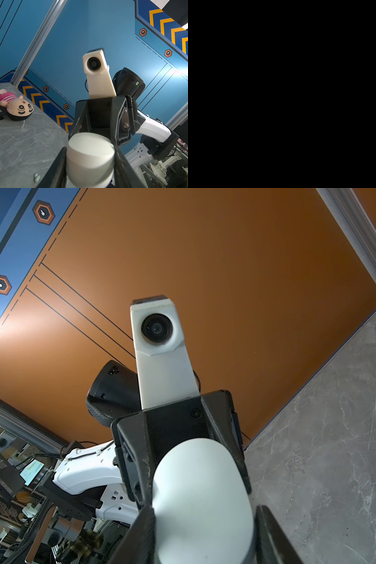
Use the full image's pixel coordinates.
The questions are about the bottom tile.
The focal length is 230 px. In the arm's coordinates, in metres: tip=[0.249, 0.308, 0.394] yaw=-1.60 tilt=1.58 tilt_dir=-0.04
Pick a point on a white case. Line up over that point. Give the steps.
White case: at (202, 507)
Going straight down, the gripper lands at: (204, 517)
Offset right in the picture ≈ 0.007 m
Offset up in the picture ≈ -0.003 m
Picture right, in the arm's axes = (cos(yaw), sin(yaw)) = (cos(-1.60), sin(-1.60)) = (-0.029, -1.000)
Picture up, in the arm's axes = (-sin(yaw), cos(yaw)) = (1.000, -0.029)
Move = offset right * picture right + offset up * picture up = 0.007 * (-0.029, -1.000) + (-0.003) * (1.000, -0.029) = (-0.003, -0.007) m
Target = tip + move = (0.249, 0.308) + (-0.003, -0.007) = (0.246, 0.301) m
Length of the move = sqrt((-0.003)^2 + (-0.007)^2) = 0.008 m
Lined up before moving (within 0.02 m)? 0.008 < 0.02, so yes
